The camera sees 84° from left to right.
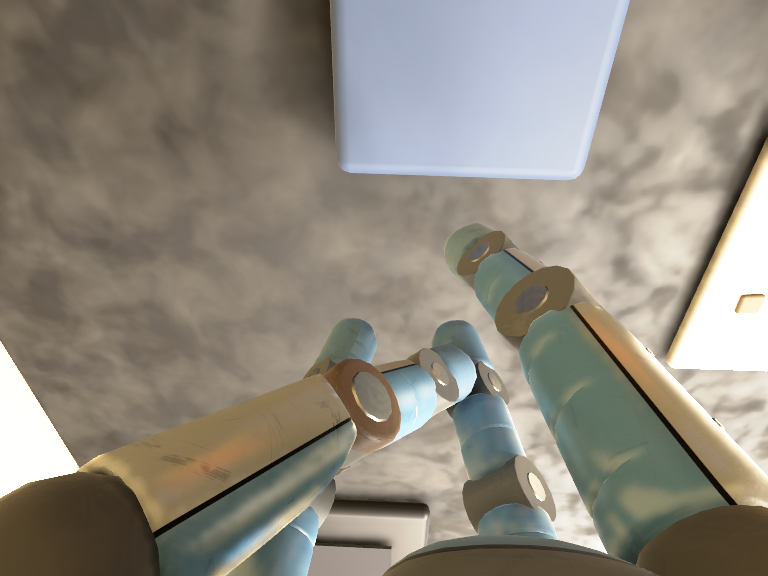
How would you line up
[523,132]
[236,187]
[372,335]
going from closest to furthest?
1. [372,335]
2. [523,132]
3. [236,187]

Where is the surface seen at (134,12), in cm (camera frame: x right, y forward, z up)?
(-13.3, 22.8, 14.7)

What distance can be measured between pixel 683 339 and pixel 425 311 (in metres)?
0.189

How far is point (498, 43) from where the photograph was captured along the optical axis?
0.189 m

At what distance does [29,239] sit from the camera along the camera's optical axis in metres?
0.307

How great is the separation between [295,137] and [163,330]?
7.77 inches

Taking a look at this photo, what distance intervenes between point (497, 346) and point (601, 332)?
0.266 metres

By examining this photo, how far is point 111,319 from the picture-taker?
1.124ft

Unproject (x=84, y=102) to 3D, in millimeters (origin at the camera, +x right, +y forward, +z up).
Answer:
(-178, 254, 110)

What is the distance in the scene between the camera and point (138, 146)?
0.875ft

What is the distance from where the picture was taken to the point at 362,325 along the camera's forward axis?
18.7cm

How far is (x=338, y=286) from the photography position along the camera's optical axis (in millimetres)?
315

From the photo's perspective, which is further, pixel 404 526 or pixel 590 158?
pixel 404 526

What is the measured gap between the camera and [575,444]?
0.221ft

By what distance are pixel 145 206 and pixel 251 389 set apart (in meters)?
0.176

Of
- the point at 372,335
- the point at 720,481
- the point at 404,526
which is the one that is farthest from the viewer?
the point at 404,526

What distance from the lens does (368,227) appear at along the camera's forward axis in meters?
0.289

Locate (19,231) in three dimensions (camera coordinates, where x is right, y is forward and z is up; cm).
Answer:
(-25.9, 30.4, 4.0)

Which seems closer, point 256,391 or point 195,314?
point 195,314

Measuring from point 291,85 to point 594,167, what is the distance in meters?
0.186

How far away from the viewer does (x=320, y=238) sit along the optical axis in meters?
0.295

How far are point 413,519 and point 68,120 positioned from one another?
17.63 inches

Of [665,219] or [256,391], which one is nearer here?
[665,219]
